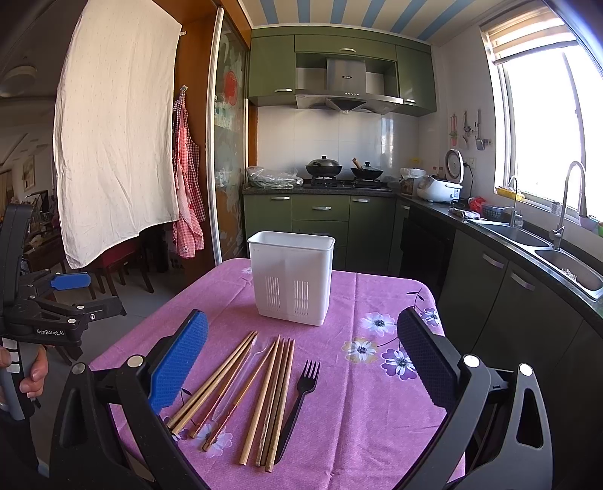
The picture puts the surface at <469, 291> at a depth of 82.3 centimeters.
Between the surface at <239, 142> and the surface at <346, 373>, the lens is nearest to the surface at <346, 373>.
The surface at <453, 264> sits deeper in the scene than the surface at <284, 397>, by 71.3 centimeters.
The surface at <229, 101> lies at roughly 138.6 centimeters from the camera.
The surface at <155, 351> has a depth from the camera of 7.5 centimeters.
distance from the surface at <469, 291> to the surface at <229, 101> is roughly 187.2 centimeters
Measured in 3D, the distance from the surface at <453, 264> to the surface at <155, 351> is 122.7 centimeters.
